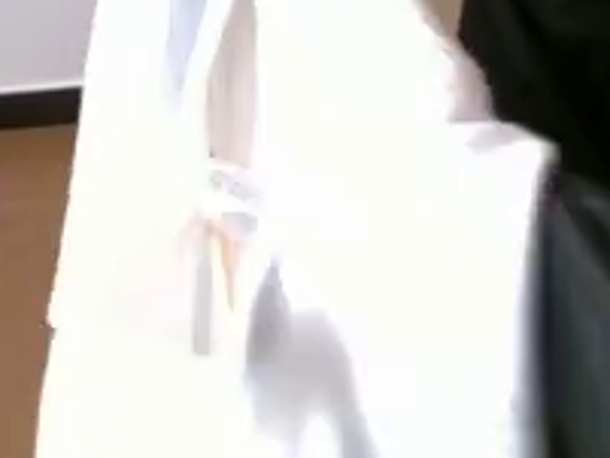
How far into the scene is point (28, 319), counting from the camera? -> 1.56 meters
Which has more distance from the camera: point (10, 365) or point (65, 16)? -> Point (65, 16)
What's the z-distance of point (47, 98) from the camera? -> 1.96 meters
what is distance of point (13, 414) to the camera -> 1.42 meters
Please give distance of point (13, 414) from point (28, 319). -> 0.19 meters
